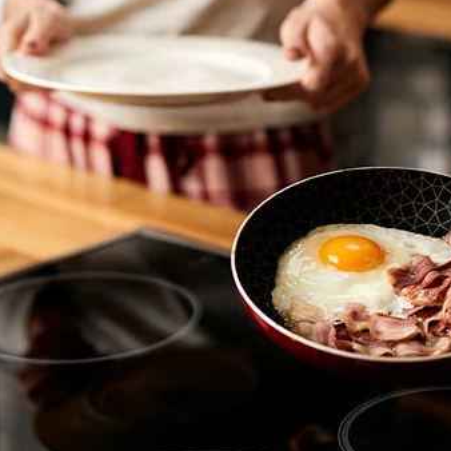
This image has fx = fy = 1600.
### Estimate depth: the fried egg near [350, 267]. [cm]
107.5cm

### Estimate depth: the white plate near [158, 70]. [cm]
140.2cm

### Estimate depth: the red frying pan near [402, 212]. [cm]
114.0cm

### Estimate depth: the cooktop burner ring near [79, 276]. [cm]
121.3cm

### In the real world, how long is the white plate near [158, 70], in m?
0.262m

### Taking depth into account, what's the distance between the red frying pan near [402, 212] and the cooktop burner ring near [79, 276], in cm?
26.2cm

